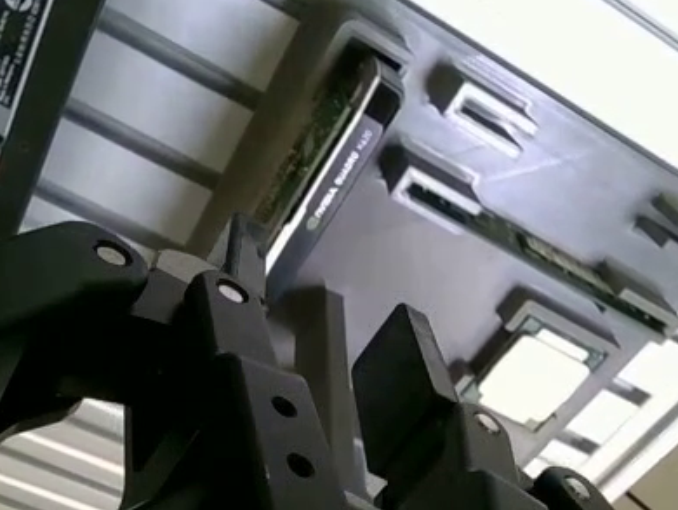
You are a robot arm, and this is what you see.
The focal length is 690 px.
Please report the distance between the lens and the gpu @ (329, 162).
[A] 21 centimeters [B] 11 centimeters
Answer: [A] 21 centimeters
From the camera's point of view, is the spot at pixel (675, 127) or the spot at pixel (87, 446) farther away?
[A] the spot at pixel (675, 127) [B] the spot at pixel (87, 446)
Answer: [B] the spot at pixel (87, 446)
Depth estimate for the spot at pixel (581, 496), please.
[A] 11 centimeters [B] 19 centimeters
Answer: [A] 11 centimeters
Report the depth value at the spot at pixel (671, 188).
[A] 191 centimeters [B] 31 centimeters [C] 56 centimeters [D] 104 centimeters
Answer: [B] 31 centimeters
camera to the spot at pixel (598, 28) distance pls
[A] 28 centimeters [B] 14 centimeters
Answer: [A] 28 centimeters
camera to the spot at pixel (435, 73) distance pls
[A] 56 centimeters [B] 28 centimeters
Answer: [B] 28 centimeters
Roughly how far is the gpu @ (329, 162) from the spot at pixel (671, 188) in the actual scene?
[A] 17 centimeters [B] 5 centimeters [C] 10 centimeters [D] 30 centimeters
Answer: [A] 17 centimeters
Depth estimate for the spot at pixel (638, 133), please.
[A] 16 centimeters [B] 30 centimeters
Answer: [B] 30 centimeters
